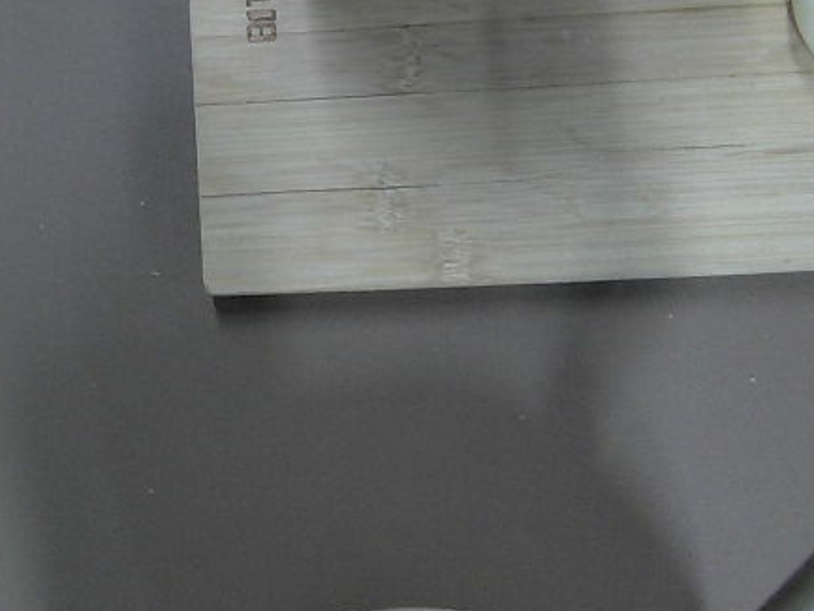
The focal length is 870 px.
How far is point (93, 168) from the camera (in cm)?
30.8
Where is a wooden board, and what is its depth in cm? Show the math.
Pixel: (559, 85)
Opposite edges: (192, 20), (790, 20)
Apparent size = 790 - 192 = 598 px
True size: about 19.5 cm
Distance = focal length * true size / apparent size = 870 * 19.5 / 598 = 28.4 cm
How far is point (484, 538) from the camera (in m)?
0.299
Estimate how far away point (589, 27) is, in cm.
28.5
